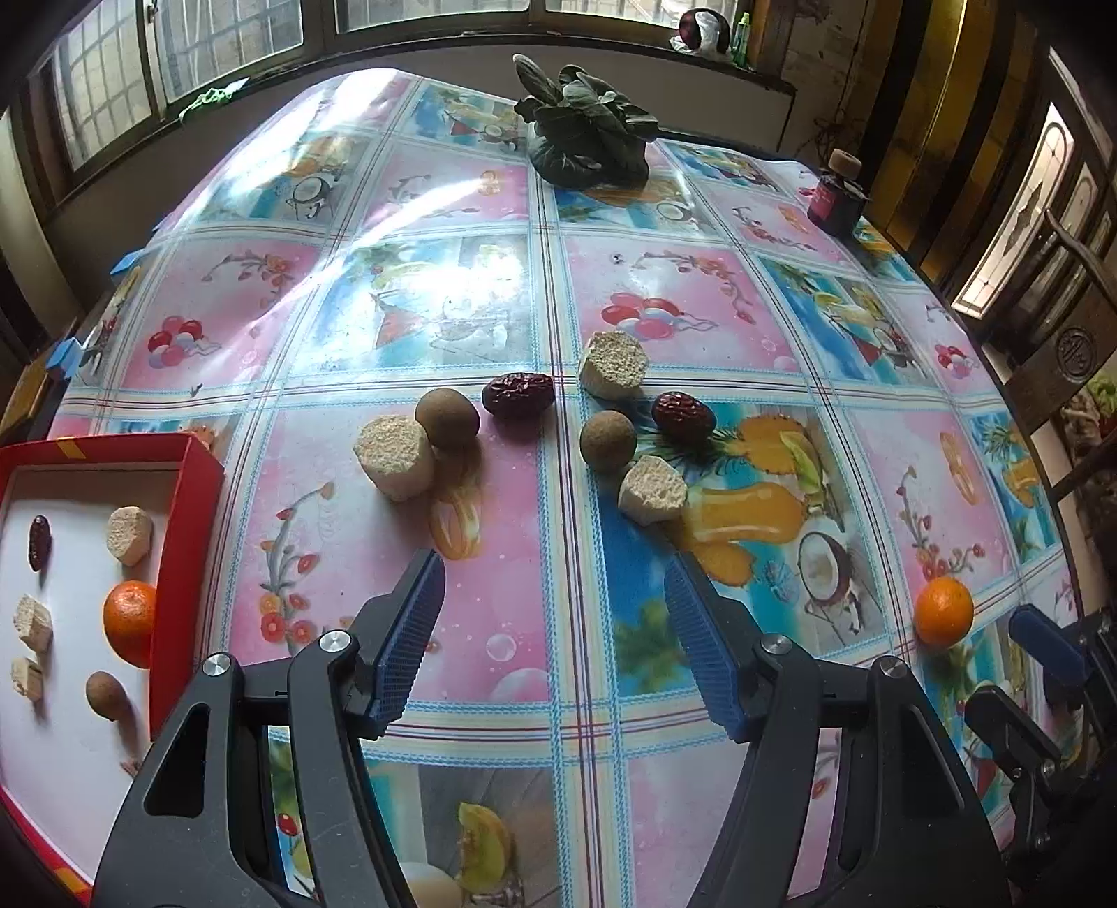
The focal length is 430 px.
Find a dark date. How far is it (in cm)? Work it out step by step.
Position in the image: (517, 395)
Edges: (482, 396), (554, 396)
Size in pixels = 554 - 482 = 72 px
Physical size: about 3.0 cm
Distance from the camera = focal length * physical size / size in pixels = 430 * 3.0 / 72 = 17.9 cm
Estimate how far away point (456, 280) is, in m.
0.231
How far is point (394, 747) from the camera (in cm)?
11.2
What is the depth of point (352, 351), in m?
0.199
